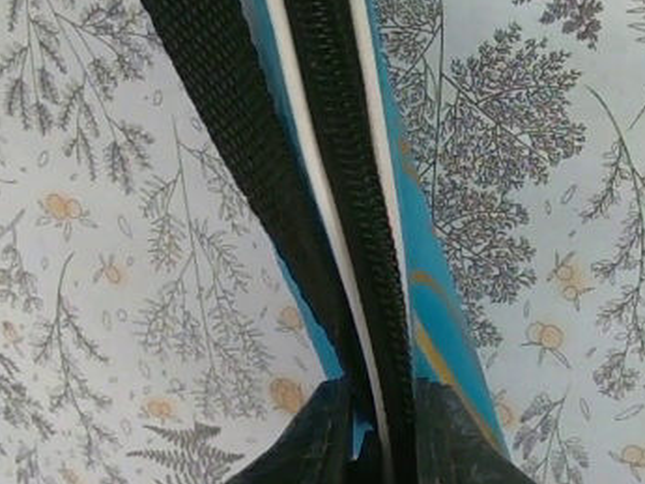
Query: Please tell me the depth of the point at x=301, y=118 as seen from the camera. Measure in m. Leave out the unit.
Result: 0.131
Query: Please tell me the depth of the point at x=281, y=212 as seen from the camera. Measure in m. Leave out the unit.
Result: 0.135
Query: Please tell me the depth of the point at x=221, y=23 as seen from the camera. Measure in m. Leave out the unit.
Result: 0.137
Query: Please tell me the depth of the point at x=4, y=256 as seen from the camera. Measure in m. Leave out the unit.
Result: 0.440
